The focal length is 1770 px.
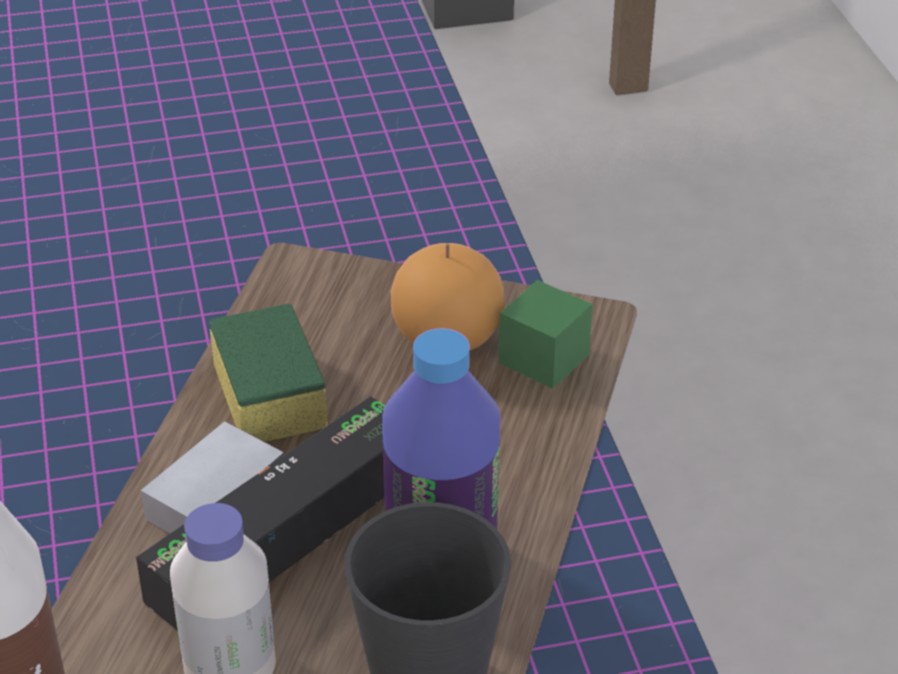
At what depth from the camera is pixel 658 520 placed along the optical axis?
239.6 cm

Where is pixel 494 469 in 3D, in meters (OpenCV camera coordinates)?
(0.025, 0.074, 0.983)

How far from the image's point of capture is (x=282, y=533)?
3.361 feet

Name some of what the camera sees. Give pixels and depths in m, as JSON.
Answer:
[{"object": "sponge", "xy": [268, 373], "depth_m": 1.122}, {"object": "block", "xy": [544, 333], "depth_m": 1.147}]

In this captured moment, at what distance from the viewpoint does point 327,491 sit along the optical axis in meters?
1.041

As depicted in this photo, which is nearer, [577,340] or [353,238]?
[577,340]

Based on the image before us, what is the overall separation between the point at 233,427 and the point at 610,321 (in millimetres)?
283

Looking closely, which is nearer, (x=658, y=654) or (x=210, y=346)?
(x=658, y=654)

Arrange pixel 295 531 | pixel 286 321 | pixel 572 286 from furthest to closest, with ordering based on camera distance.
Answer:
pixel 572 286
pixel 286 321
pixel 295 531

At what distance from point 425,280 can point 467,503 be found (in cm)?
22.1

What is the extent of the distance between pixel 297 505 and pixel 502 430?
0.169m

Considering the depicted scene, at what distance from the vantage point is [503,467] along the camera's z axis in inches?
43.84

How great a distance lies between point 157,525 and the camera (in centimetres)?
107.3

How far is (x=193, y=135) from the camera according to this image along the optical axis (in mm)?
1408

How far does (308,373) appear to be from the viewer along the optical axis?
1121 millimetres

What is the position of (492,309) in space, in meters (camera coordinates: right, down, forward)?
(0.029, -0.018, 1.165)

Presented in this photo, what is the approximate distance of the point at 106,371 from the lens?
118.6cm

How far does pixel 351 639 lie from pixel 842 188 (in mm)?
2165
